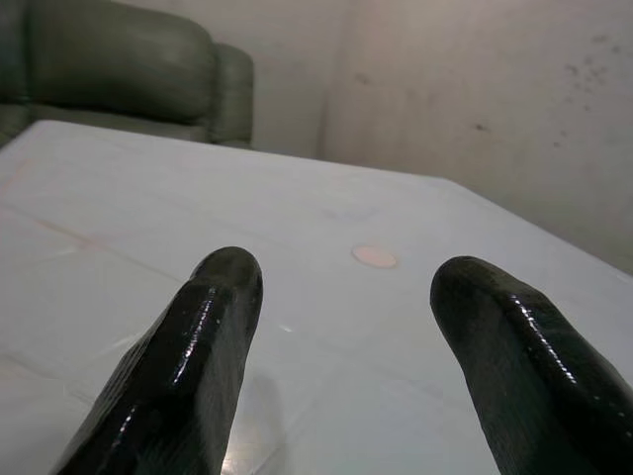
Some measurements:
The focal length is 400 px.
Which is farther away in this picture, the spot at pixel (x=472, y=331) or the spot at pixel (x=343, y=349)?
Probably the spot at pixel (x=343, y=349).
Which is farther away in this picture, the spot at pixel (x=346, y=340) or the spot at pixel (x=574, y=349)?
Probably the spot at pixel (x=346, y=340).
Which is farther away in this picture, the spot at pixel (x=194, y=227) or the spot at pixel (x=9, y=328)?
Probably the spot at pixel (x=194, y=227).
What distance separates the spot at pixel (x=346, y=340) from the spot at pixel (x=411, y=380) in centimetres?
Close to 5.0 cm.
Camera distance of the spot at pixel (x=411, y=380) in centimetres?
I'd estimate 25.2 cm.
How far off is the spot at pixel (x=472, y=331) from the spot at pixel (x=343, y=349) in centimetres?
That's roughly 19.0 cm.
How much is the distance from the spot at pixel (x=9, y=328) to the spot at pixel (x=574, y=349) in centimetres?
Roughly 26.8 cm.
